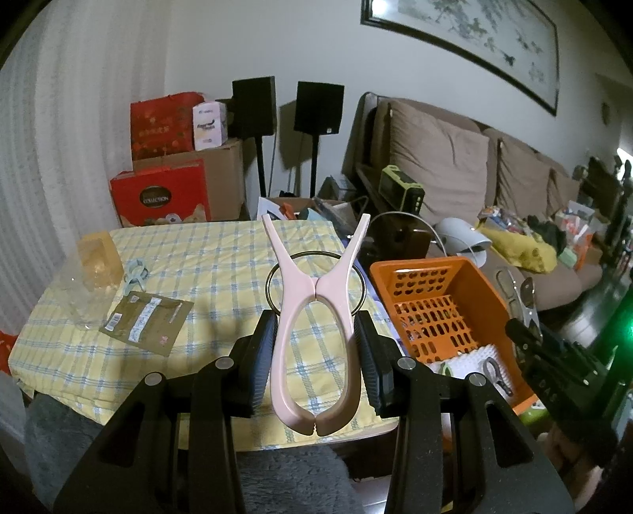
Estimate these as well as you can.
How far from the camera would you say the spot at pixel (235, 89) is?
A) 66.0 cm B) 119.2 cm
A
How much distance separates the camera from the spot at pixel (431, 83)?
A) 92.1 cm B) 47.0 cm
A
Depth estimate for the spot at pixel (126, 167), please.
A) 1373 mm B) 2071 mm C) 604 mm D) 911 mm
C
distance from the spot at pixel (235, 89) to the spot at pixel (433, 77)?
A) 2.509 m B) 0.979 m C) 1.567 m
B
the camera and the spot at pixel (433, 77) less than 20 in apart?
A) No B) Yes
A
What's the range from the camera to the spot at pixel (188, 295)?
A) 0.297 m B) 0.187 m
A
